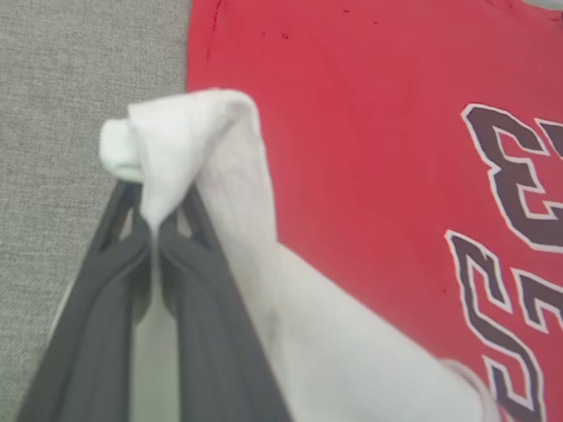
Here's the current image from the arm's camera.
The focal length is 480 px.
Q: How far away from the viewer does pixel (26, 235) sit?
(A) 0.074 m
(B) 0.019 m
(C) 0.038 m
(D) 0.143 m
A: D
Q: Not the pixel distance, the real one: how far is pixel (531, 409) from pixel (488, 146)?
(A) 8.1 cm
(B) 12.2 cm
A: B
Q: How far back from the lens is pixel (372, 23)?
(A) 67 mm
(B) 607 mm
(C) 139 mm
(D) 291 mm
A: D
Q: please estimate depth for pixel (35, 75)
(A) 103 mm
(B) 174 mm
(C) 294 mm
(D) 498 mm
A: B
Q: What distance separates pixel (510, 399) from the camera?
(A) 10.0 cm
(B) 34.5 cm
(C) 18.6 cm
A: C
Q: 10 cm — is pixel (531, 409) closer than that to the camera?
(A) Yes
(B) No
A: B
